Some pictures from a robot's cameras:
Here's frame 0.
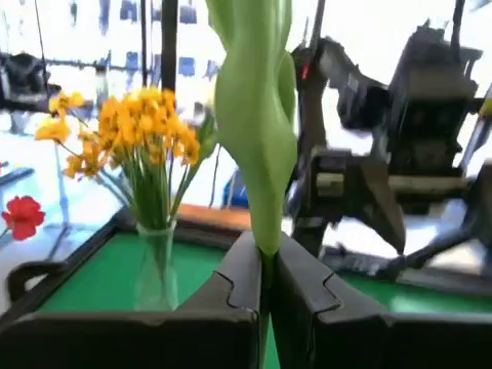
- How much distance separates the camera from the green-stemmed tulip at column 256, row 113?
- 0.081 m
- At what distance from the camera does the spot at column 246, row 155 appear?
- 0.086 m
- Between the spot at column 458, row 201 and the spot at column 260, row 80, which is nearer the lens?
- the spot at column 260, row 80
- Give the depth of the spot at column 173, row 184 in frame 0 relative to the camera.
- 0.384 m
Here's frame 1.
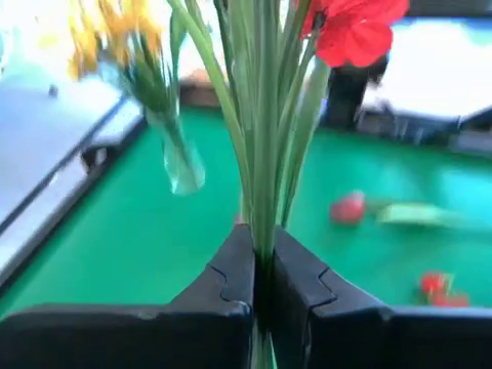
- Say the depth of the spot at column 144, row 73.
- 0.386 m
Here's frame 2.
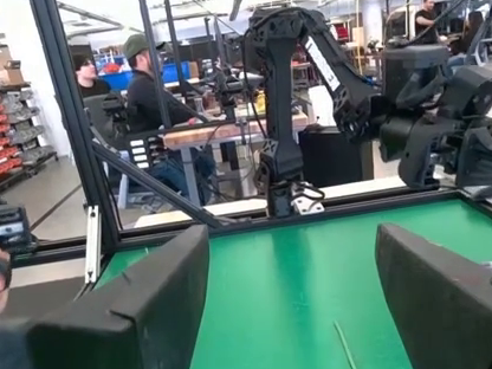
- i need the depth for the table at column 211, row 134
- 2.004 m
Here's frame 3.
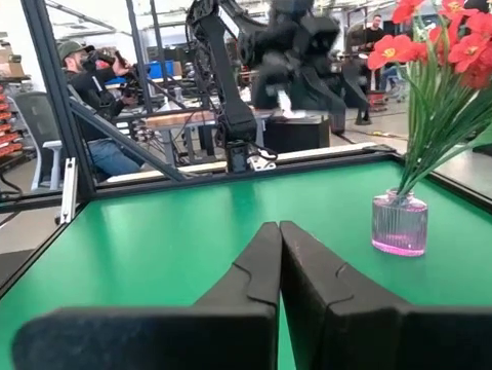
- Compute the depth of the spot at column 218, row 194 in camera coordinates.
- 0.724 m
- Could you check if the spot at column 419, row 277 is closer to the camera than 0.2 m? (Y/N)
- N
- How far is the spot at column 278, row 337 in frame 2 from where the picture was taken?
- 0.487 m
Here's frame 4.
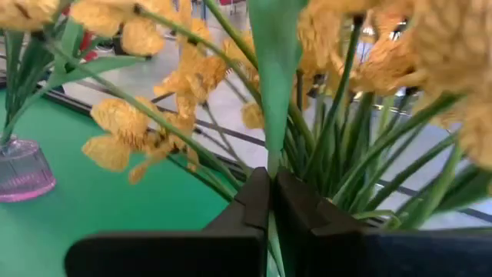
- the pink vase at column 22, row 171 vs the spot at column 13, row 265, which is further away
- the pink vase at column 22, row 171
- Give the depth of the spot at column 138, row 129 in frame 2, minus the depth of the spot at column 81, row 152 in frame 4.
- 1.822 m
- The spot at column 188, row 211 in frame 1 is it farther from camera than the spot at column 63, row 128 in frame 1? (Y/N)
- N
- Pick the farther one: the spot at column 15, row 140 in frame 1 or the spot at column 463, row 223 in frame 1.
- the spot at column 15, row 140 in frame 1
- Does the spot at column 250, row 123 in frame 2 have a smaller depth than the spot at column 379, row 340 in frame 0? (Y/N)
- N
